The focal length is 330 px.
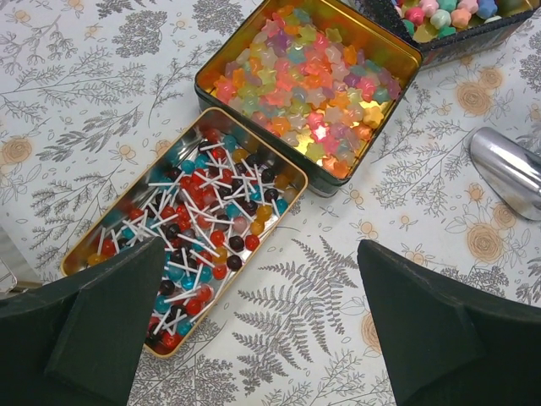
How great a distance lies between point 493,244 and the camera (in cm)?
34.4

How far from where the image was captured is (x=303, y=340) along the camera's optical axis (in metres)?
0.30

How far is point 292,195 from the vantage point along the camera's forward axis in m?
0.32

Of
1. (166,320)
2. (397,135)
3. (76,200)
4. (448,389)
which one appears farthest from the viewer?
(397,135)

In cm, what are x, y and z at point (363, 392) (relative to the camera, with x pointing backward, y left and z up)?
(-29.7, -9.0, -16.9)

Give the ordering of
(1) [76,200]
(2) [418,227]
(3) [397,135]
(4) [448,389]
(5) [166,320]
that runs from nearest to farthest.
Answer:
(4) [448,389] → (5) [166,320] → (1) [76,200] → (2) [418,227] → (3) [397,135]

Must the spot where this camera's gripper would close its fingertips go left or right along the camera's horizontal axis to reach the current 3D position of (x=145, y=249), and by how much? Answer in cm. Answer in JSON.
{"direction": "left", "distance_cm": 4.4}

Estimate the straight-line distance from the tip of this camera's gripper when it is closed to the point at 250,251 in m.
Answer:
0.17

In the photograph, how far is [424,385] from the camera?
89 millimetres

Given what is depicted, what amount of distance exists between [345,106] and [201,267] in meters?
0.23

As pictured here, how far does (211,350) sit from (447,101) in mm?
372

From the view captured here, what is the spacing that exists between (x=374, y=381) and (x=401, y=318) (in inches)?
9.42

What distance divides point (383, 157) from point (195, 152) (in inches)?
7.83

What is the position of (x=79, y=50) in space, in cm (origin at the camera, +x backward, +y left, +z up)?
(-35.7, 20.1, 17.0)

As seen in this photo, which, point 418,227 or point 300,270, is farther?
point 418,227

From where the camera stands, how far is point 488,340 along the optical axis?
2.53 inches

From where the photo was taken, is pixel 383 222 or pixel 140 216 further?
pixel 383 222

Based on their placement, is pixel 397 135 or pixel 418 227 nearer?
pixel 418 227

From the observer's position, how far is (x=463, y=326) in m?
0.07

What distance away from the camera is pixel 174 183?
12.17 inches

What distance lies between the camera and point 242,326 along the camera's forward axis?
302mm

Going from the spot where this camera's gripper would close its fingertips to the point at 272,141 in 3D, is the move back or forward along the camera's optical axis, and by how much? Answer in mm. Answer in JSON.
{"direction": "forward", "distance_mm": 149}

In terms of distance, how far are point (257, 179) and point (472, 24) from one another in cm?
34.3

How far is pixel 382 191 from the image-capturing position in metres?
0.35

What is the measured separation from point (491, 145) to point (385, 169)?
0.12 meters

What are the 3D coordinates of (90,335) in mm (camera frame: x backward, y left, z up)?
(-87, 46, -34)

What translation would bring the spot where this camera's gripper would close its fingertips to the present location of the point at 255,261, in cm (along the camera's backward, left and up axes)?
(-16.8, 0.6, -3.5)
